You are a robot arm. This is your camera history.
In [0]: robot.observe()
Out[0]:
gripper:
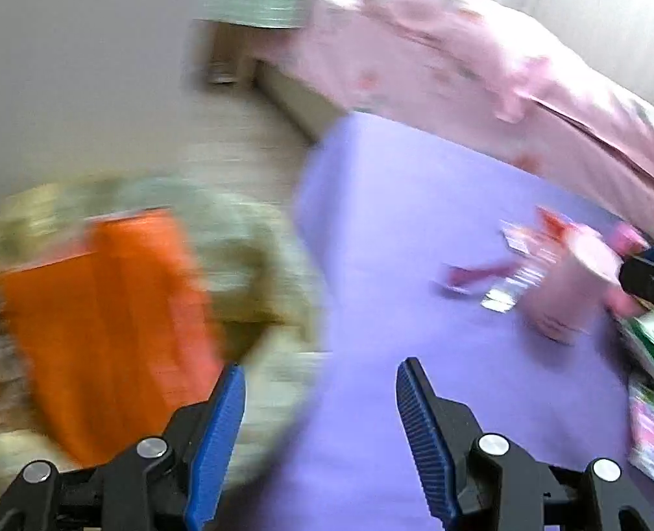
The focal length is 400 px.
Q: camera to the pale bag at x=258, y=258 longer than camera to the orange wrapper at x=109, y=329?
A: yep
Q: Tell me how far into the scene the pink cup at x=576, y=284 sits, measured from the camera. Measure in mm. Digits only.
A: 232
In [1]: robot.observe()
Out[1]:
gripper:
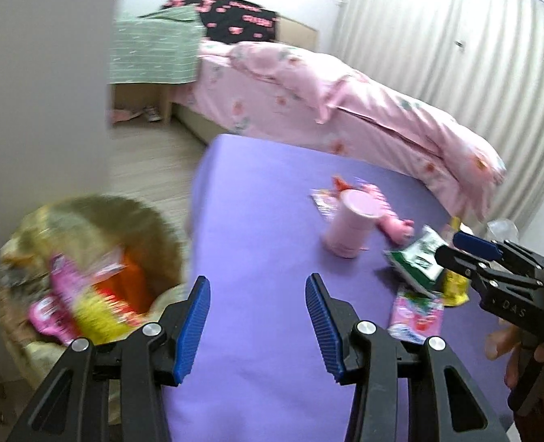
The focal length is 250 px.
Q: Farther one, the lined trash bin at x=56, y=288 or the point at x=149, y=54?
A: point at x=149, y=54
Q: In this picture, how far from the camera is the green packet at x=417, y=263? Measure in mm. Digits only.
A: 266
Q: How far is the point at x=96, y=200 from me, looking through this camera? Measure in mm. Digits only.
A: 250
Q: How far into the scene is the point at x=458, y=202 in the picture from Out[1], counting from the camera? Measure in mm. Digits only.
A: 551
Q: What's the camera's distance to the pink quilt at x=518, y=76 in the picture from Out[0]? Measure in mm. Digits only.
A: 641
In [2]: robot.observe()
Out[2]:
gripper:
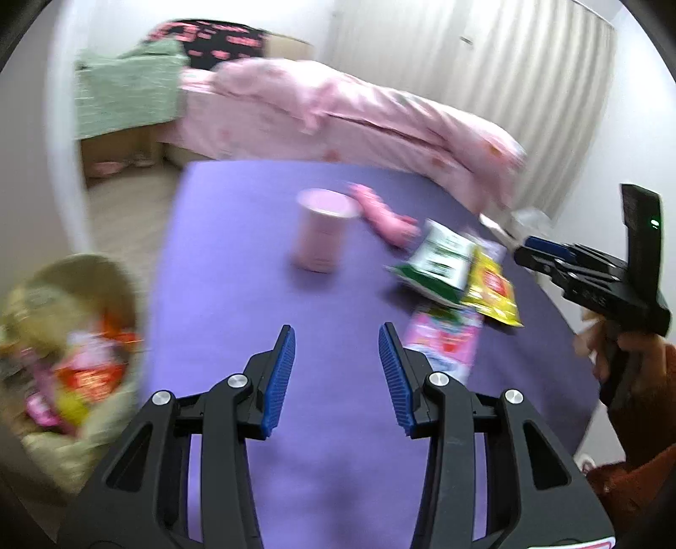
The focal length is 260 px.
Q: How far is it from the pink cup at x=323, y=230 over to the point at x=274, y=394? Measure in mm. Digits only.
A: 169
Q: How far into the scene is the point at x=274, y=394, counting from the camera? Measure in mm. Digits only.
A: 76
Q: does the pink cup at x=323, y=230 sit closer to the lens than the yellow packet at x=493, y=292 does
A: yep
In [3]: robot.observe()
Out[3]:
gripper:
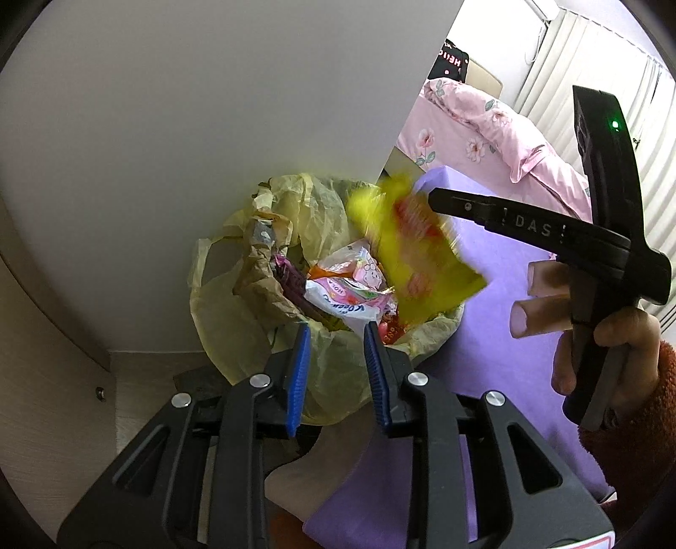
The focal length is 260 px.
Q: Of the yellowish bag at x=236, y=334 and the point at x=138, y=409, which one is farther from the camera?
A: point at x=138, y=409
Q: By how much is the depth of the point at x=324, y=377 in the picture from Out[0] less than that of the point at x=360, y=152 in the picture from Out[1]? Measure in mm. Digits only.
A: 544
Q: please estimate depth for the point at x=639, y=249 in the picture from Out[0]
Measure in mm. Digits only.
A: 384
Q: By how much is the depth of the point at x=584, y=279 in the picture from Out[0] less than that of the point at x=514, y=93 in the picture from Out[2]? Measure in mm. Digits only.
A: 1175
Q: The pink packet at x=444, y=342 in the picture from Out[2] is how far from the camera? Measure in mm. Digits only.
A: 208
